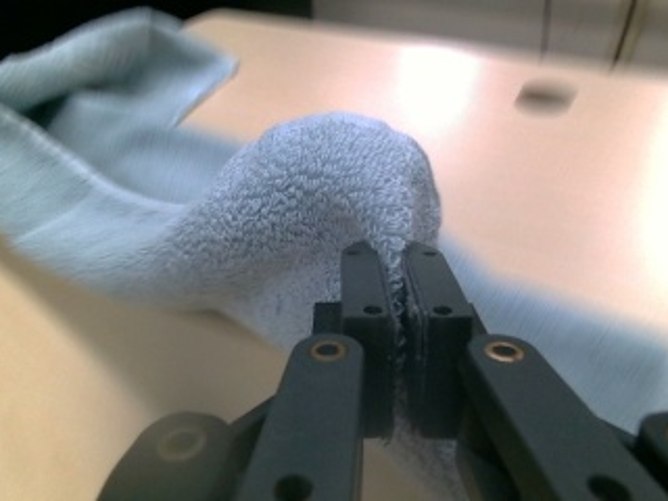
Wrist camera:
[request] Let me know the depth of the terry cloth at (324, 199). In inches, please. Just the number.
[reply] 5.3
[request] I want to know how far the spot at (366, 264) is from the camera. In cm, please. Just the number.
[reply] 9.7
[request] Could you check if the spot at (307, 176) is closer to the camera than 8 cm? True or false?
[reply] False.
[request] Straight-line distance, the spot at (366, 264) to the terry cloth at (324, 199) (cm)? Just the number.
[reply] 4.3
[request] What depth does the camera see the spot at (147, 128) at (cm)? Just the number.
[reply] 35.6
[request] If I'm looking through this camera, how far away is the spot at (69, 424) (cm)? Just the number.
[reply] 23.1
